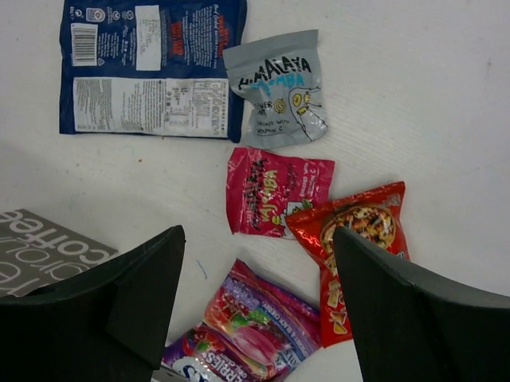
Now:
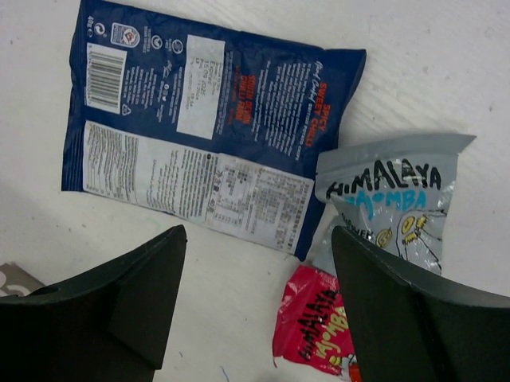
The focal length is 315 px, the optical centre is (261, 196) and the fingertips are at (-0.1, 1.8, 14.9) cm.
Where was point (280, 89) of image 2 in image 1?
[197, 26]
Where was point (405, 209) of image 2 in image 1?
[290, 87]
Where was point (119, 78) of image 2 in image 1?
[94, 41]
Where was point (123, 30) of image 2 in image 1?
[94, 11]
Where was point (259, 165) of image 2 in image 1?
[193, 79]
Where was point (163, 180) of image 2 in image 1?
[131, 105]
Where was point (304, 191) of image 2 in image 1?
[223, 87]
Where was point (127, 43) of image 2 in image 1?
[97, 19]
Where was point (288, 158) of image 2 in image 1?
[210, 69]
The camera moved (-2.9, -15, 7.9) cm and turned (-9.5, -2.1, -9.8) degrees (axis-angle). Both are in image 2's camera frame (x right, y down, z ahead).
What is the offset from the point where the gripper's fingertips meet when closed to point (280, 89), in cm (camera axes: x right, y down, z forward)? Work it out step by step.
In image 1: (197, 26)
Lens distortion: small
With the camera's turn undone = (197, 26) rotated by (9.5, 2.1, 9.8) degrees = (240, -56)
Shift in y = -56 − 89 = -145 px
Pixels from centre = -56 − 196 = -252 px
Depth = (focal length × move down − pixels from centre × move ahead) / shift = (315 × (-15) − (-252) × 7.9) / (-145) = (-4725 − (-1990.8)) / (-145) = -2734.2 / (-145) = 18.9 cm
Right of the camera = (x − centre x) × depth / focal length = (280 − 261) × 18.9 / 315 = 1.1 cm
Down from the camera = (y − centre y) × depth / focal length = (89 − 196) × 18.9 / 315 = -6.4 cm
Offset = (right, down, depth) − fingertips = (1.1, -6.4, 18.9) − (-0.1, 1.8, 14.9) = (1.2, -8.2, 4.0) cm
Would the fingertips close on that exact spot? no
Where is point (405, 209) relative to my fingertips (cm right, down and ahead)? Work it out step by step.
In image 1: (290, 87)
Lens distortion: small
With the camera's turn undone = (290, 87) rotated by (9.5, 2.1, 9.8) degrees = (329, 32)
Shift in y = 32 − 209 = -177 px
Pixels from centre = 32 − 196 = -164 px
Depth = (focal length × move down − pixels from centre × move ahead) / shift = (315 × (-15) − (-164) × 7.9) / (-177) = (-4725 − (-1295.6)) / (-177) = -3429.4 / (-177) = 19.4 cm
Right of the camera = (x − centre x) × depth / focal length = (405 − 261) × 19.4 / 315 = 8.9 cm
Down from the camera = (y − centre y) × depth / focal length = (209 − 196) × 19.4 / 315 = 0.8 cm
Offset = (right, down, depth) − fingertips = (8.9, 0.8, 19.4) − (-0.1, 1.8, 14.9) = (9.0, -1.0, 4.5) cm
Would the fingertips close on that exact spot? no
